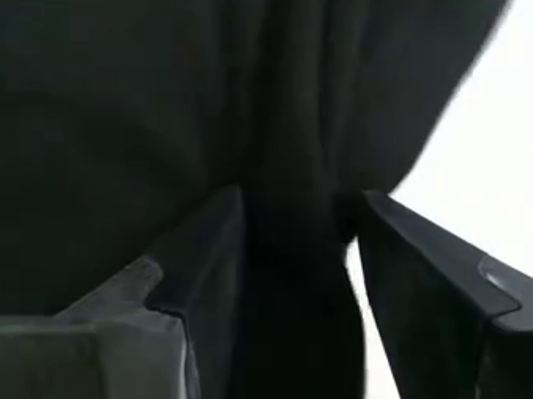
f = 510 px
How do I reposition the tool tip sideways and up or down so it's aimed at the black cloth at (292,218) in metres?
0.001 left, then 0.003 down
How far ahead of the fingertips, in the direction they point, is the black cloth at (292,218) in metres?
0.005
